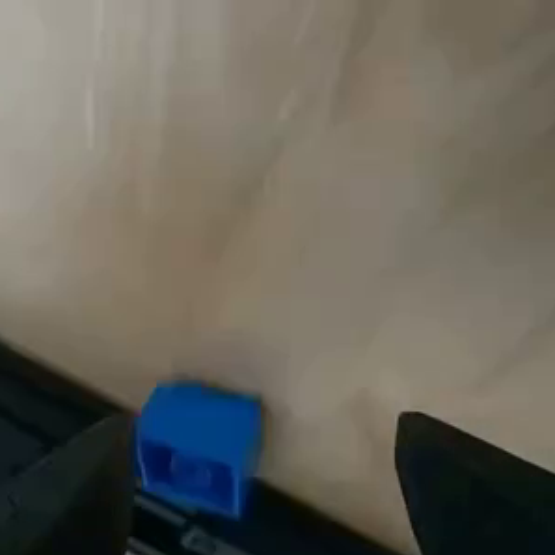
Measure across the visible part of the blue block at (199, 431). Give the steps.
Actual size ≈ 3.5 cm
Edges: (181, 505), (211, 387)
Size in the image = √((211 − 181)² + (505 − 387)²) = 122 px
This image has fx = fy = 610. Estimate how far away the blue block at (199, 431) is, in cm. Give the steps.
Distance = focal length × actual size ÷ size in the image = 610 × 3.5 ÷ 122 = 17.5 cm
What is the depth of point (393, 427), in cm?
16.5
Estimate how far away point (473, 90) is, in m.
0.098
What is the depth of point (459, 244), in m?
0.119
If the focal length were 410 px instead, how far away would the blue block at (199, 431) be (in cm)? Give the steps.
Distance = focal length × actual size ÷ size in the image = 410 × 3.5 ÷ 122 = 11.8 cm
